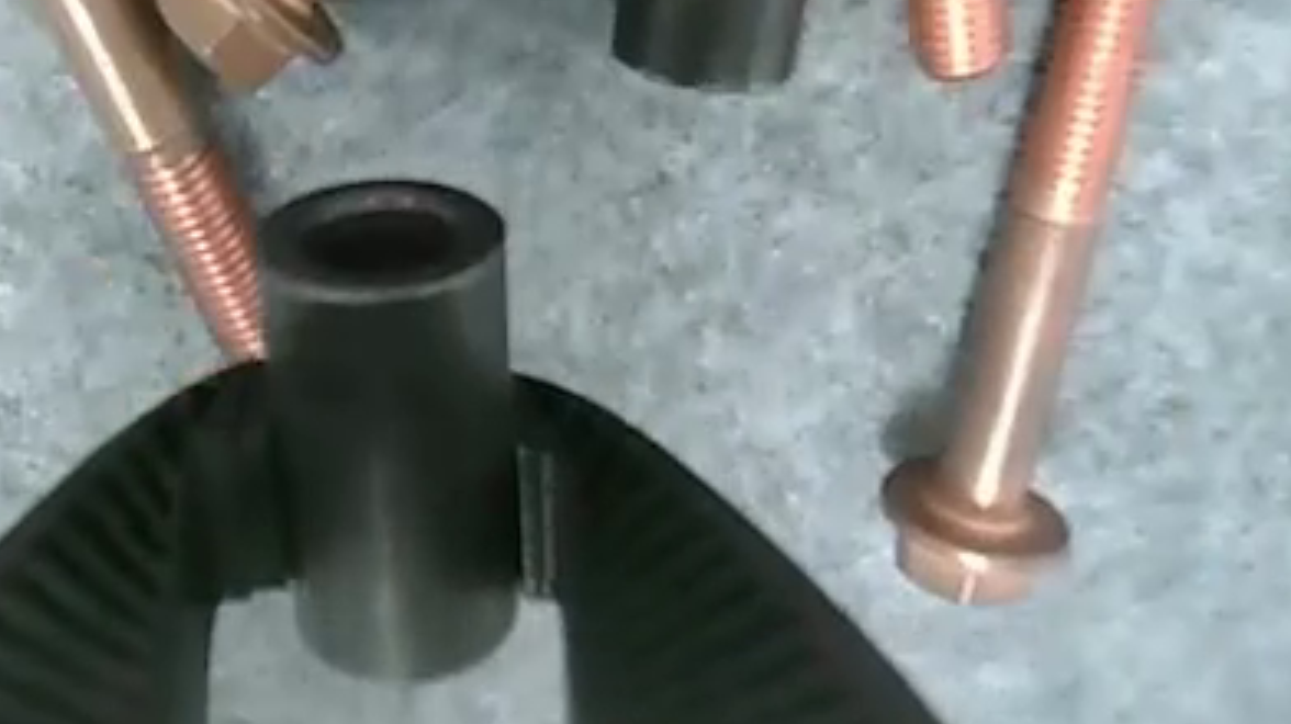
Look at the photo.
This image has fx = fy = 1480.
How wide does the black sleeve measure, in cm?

Roughly 1.8 cm.

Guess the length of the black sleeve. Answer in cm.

Roughly 3.9 cm.

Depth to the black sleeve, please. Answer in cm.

Roughly 11.0 cm.

